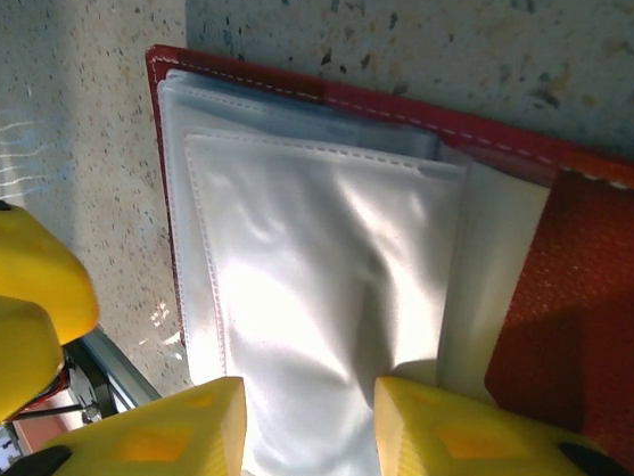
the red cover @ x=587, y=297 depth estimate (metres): 0.059
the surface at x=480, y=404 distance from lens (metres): 0.076
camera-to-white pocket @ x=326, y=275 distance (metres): 0.088
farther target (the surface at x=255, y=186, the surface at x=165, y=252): surface at x=165, y=252
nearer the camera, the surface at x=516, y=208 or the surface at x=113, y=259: surface at x=516, y=208
